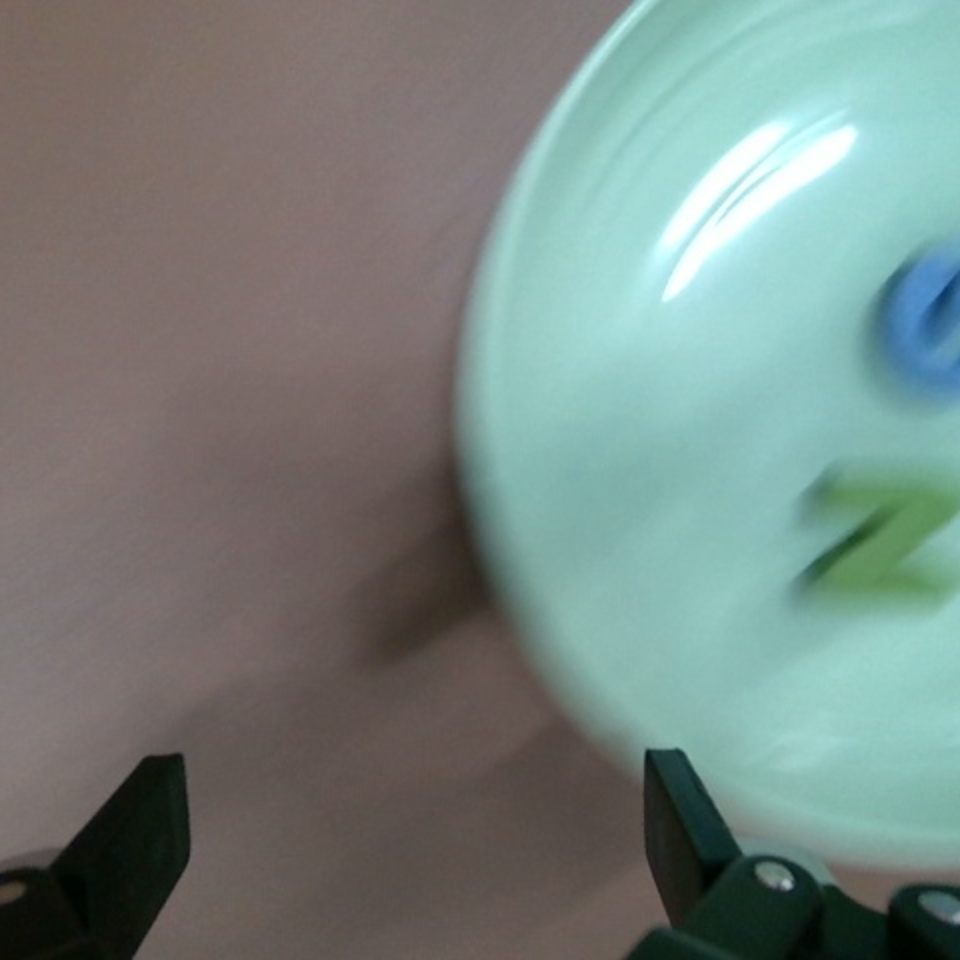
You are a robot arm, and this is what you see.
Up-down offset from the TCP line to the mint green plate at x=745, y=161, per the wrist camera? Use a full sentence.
The TCP, moving up or down in the tool frame to center on the mint green plate, needs to go 0.127m up.
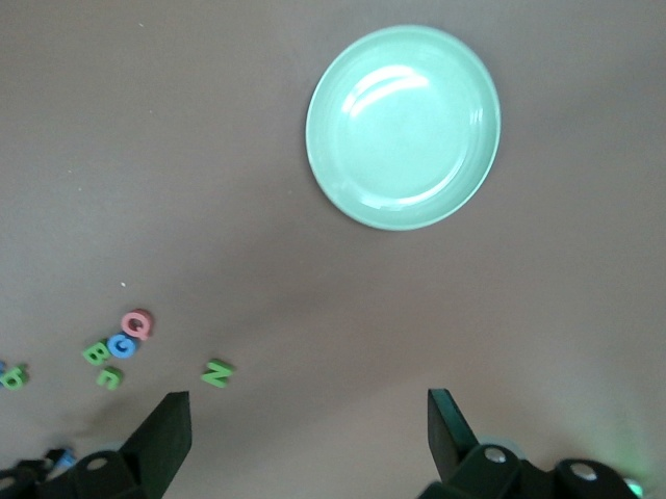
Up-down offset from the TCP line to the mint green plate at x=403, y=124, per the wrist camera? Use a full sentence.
The TCP, moving up or down in the tool frame to center on the mint green plate, needs to go 0.163m up.
